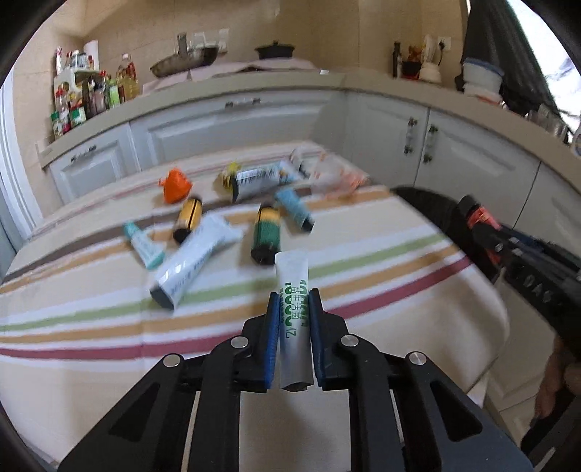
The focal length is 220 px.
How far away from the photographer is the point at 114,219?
24.8cm

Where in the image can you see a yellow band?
[268,216]

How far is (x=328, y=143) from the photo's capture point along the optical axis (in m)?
0.86

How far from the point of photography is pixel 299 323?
4.04 inches

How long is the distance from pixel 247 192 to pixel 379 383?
0.767 ft

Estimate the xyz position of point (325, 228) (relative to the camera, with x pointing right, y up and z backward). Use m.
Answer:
(0.031, 0.015, -0.217)

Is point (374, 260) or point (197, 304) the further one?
point (374, 260)

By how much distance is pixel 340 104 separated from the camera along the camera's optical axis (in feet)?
2.48

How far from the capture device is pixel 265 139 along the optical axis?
75.3cm

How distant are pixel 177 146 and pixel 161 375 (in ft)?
2.54

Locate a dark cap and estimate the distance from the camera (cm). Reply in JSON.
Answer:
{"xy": [162, 298], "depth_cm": 13.7}

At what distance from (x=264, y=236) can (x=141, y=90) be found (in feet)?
3.50

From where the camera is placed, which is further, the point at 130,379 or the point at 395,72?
the point at 395,72

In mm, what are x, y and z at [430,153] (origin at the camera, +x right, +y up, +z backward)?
(389, 257, -508)

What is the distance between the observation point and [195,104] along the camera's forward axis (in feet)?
1.85

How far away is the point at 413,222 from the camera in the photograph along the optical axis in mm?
224

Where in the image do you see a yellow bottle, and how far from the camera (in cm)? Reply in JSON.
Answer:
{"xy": [188, 219], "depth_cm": 19.8}

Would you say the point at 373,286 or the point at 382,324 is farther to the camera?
the point at 373,286

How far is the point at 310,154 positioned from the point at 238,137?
44.6 cm

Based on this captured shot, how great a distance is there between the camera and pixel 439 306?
0.14 m

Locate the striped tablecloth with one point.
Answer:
(90,326)

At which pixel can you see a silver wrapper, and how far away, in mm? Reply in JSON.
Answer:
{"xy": [259, 179], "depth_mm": 251}

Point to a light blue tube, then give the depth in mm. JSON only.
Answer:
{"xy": [295, 208], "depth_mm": 225}
